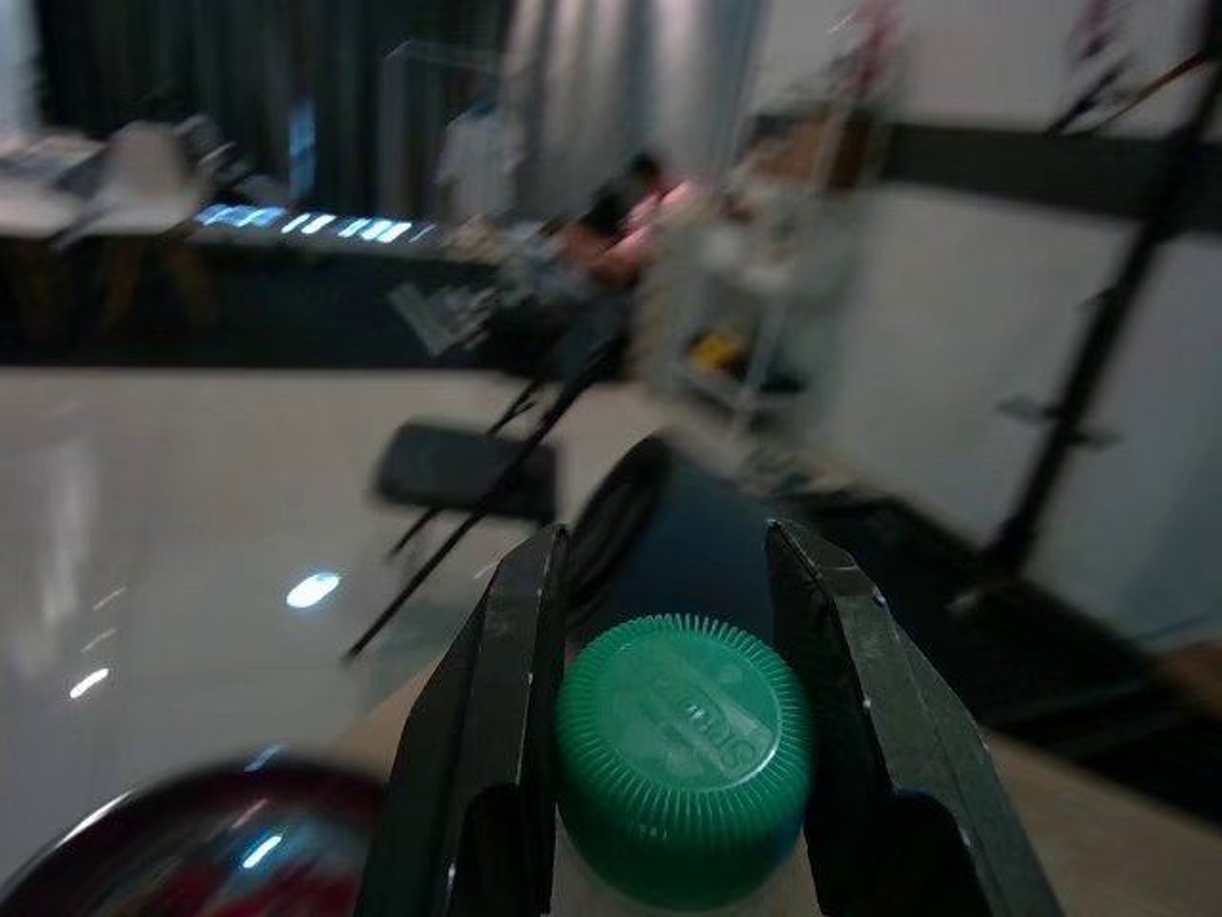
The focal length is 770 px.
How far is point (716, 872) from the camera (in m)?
0.070
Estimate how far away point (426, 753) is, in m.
0.069
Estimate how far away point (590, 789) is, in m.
0.074
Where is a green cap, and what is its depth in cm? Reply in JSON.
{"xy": [682, 746], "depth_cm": 7.4}
